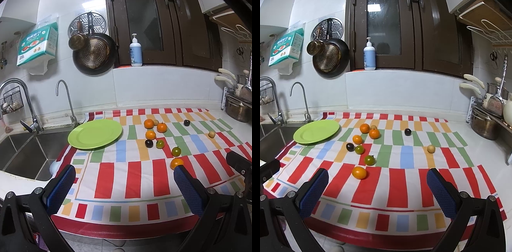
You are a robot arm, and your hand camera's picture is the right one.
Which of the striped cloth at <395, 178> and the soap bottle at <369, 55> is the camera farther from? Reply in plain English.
The soap bottle is further.
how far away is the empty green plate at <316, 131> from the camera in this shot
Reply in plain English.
I'd estimate 474mm.
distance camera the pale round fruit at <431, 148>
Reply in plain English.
Roughly 358mm.
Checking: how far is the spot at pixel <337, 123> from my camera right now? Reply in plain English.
The camera is 517mm from the spot at pixel <337, 123>.
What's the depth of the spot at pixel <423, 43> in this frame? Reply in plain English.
531mm.
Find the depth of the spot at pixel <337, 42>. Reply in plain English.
Close to 457mm.
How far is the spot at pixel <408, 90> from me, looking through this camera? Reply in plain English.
I'd say 594mm.
